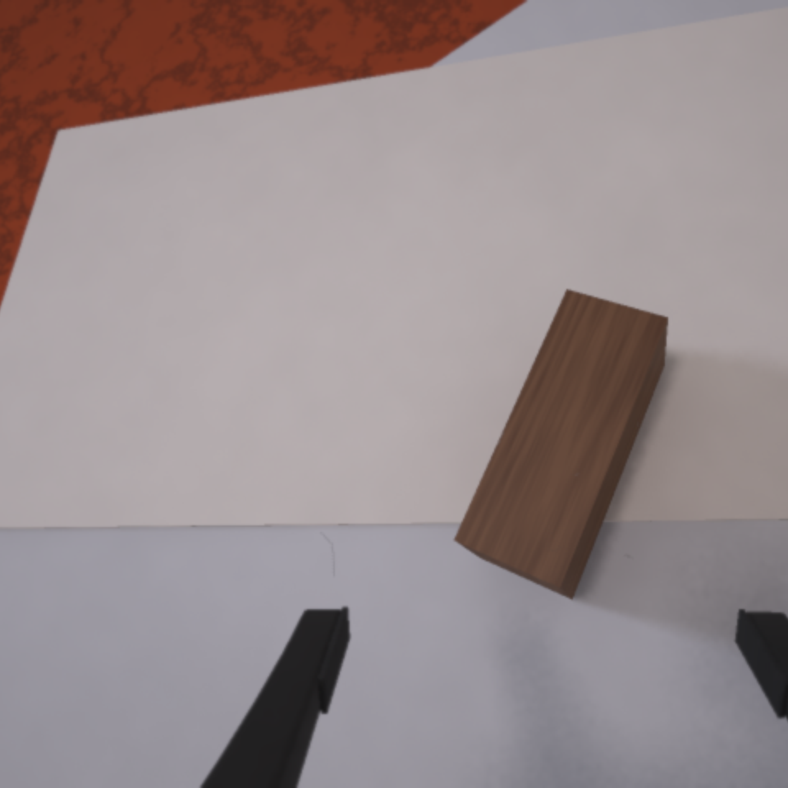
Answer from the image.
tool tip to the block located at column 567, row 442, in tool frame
Looks like 0.015 m to the right, 0.000 m up and 0.091 m forward.

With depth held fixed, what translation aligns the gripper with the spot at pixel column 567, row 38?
Needs 0.028 m to the right and 0.144 m up to point at the spot at pixel column 567, row 38.

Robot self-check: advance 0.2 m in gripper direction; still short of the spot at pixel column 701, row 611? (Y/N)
N

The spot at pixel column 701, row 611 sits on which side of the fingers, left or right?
Right for the spot at pixel column 701, row 611.

